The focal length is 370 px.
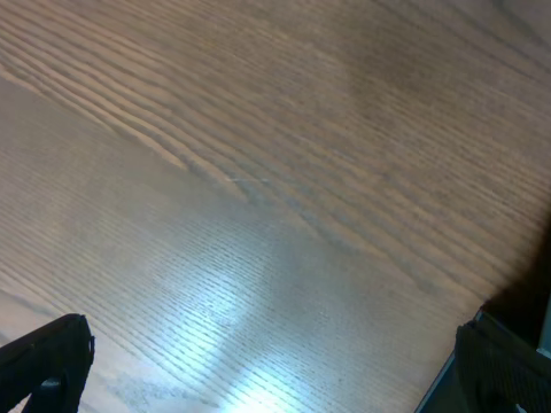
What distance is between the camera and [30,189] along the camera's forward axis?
35.2 cm

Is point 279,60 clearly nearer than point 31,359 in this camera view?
No

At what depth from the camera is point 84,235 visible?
349 mm

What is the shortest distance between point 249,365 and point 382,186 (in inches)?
7.81

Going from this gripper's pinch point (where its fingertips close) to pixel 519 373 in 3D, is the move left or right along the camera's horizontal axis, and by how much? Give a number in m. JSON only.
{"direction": "right", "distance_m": 0.048}

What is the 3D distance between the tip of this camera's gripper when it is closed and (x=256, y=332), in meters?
0.252

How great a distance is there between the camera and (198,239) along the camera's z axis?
0.336 meters

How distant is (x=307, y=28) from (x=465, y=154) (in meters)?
0.169

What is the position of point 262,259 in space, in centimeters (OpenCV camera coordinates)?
(-1.2, 4.7, 33.0)

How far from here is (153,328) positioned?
34.6 centimetres

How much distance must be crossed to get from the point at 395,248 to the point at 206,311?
0.580 ft

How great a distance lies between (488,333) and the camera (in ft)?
0.274

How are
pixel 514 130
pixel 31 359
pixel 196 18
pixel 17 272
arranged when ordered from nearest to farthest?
pixel 31 359, pixel 514 130, pixel 196 18, pixel 17 272

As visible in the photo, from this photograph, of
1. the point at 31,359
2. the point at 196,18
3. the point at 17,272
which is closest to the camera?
the point at 31,359

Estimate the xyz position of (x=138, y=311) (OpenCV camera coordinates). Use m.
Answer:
(-0.128, 0.098, 0.347)

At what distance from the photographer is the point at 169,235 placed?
33.9 cm

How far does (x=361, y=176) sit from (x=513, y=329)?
179 mm

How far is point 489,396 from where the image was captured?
8.2 cm

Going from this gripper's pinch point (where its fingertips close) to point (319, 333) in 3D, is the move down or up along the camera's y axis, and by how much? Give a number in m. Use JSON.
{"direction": "down", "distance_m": 0.078}

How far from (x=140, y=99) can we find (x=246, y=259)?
0.567 ft

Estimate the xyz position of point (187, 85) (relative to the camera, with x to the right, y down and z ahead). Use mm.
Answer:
(-78, -107, 329)

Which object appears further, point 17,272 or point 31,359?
point 17,272

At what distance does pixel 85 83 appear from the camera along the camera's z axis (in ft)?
1.115

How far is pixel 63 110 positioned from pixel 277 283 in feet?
0.832

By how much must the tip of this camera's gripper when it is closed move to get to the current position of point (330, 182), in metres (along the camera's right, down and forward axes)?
(0.048, -0.054, 0.224)

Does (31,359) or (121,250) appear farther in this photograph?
(121,250)

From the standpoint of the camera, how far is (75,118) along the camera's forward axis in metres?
0.343
